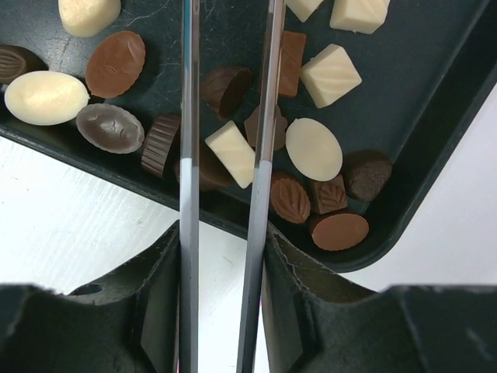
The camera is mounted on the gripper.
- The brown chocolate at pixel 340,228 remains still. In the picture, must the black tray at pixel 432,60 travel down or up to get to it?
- down
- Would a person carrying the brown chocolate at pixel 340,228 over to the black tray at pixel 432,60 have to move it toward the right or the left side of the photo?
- right
